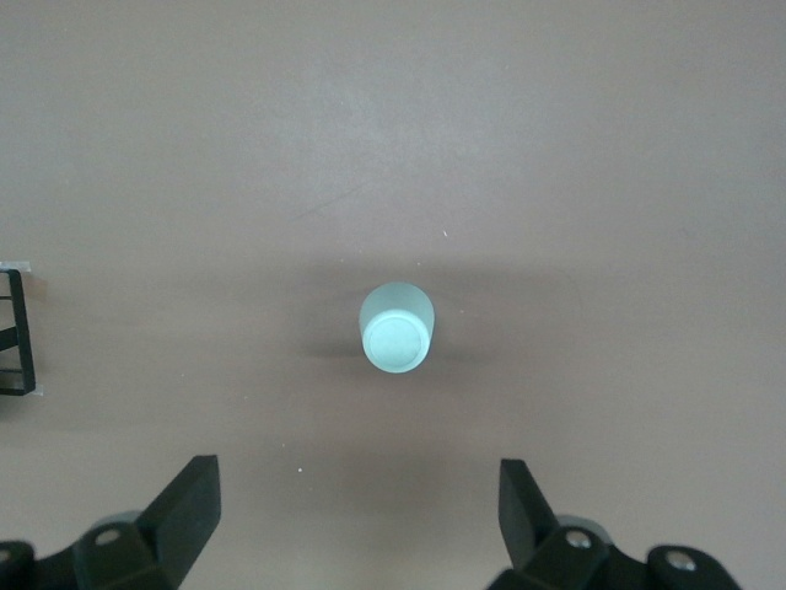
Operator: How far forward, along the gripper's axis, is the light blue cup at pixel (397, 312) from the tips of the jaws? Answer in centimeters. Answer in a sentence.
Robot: Looking down the gripper's axis, the fingertips are behind the light blue cup at pixel (397, 312) by 23.8 cm.
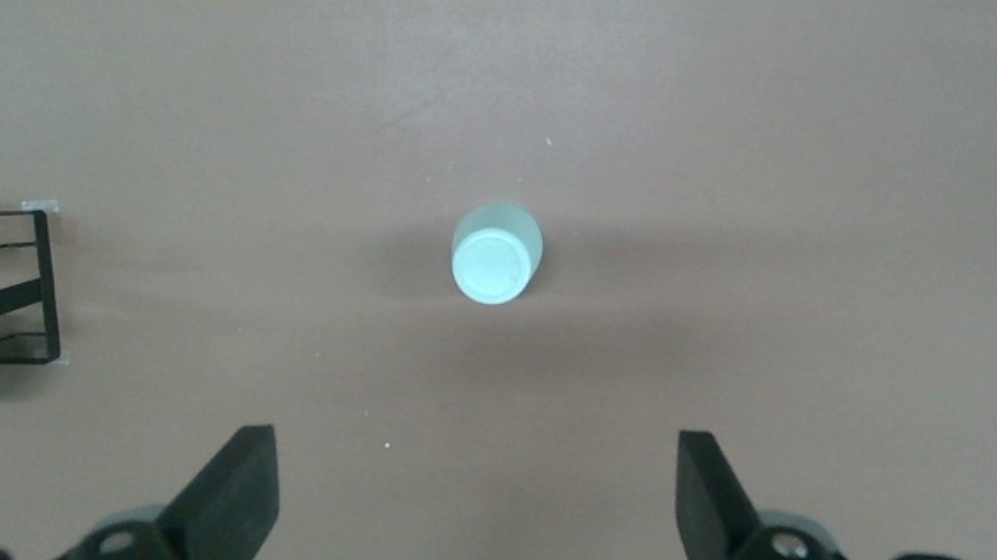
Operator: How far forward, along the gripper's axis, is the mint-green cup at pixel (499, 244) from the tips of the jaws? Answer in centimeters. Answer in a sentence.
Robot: Looking down the gripper's axis, the fingertips are behind the mint-green cup at pixel (499, 244) by 32.4 cm.
